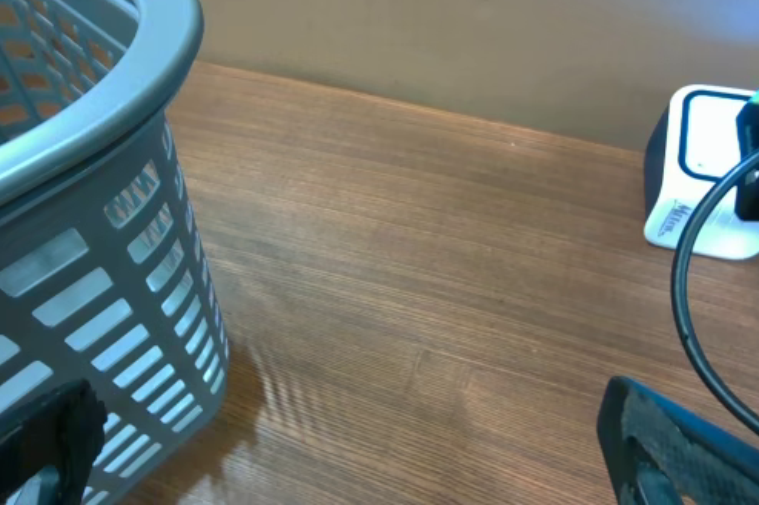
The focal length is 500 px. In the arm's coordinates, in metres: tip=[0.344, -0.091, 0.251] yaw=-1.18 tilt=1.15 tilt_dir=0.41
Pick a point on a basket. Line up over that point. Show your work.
Basket: at (37, 287)
Where the gripper would land: below the image
Offset right in the image ~ -0.102 m
Offset up in the image ~ 0.052 m
Image right, in the arm's axes = (cos(yaw), sin(yaw)) = (cos(-1.18), sin(-1.18)) = (0.381, -0.925)
Image up, in the arm's axes = (-sin(yaw), cos(yaw)) = (0.925, 0.381)
Move = offset right * image right + offset up * image up = -0.102 * (0.381, -0.925) + 0.052 * (0.925, 0.381) = (0.009, 0.114) m
Goal = tip + move = (0.344, -0.091) + (0.009, 0.114) = (0.353, 0.023) m
Distance to move = sqrt(0.009**2 + 0.114**2) = 0.114 m
Lined up already (within 0.02 m)? 0.114 >= 0.02, so no
